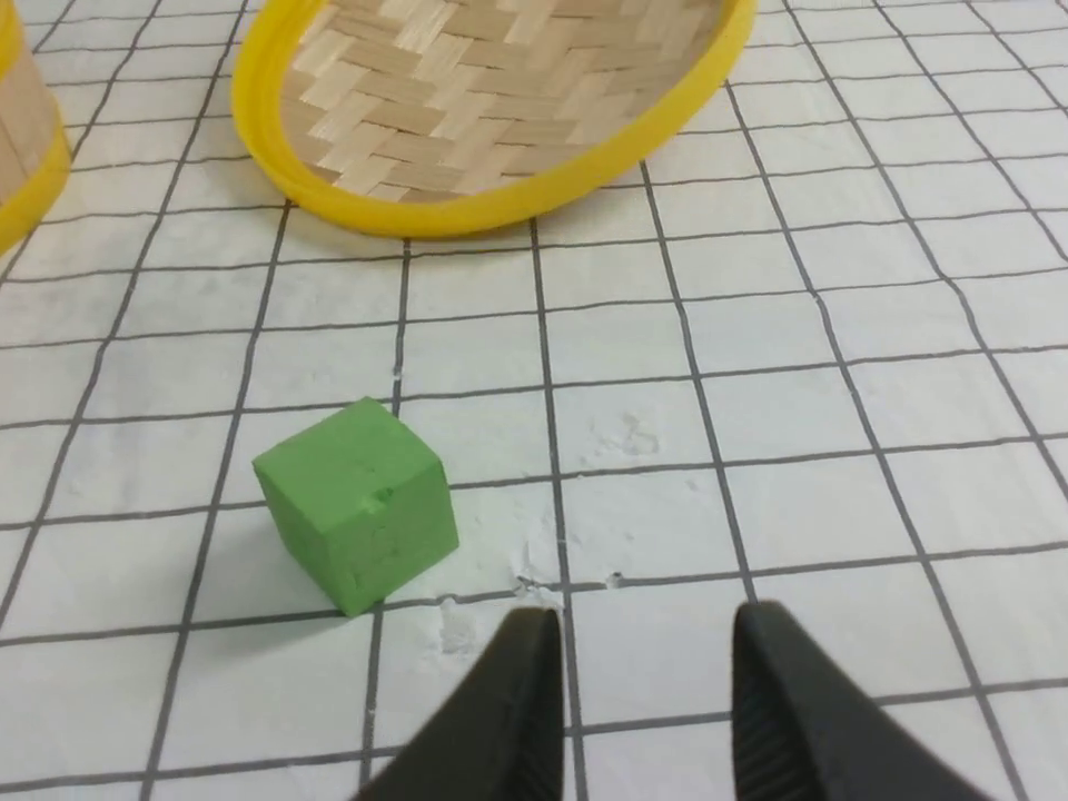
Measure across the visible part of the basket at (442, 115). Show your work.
Physical span ~ 17.8 cm
Edge pixels: (236, 119), (688, 119)
Span in the image = 688 - 236 = 452 px
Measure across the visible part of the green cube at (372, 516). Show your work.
Physical span ~ 4.6 cm
Edge pixels: (313, 426), (411, 577)
Span in the image = sqrt((411 - 313)**2 + (577 - 426)**2) = 180 px
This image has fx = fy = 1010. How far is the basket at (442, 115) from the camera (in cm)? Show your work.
Depth = focal length * physical span / span in the image = 1010 * 17.8 / 452 = 39.8 cm
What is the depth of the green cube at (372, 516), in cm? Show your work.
Depth = focal length * physical span / span in the image = 1010 * 4.6 / 180 = 25.8 cm
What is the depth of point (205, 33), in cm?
51.6
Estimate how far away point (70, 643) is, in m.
0.253
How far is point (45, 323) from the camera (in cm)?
34.7
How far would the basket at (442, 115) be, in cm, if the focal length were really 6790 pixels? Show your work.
Depth = focal length * physical span / span in the image = 6790 * 17.8 / 452 = 267.4 cm
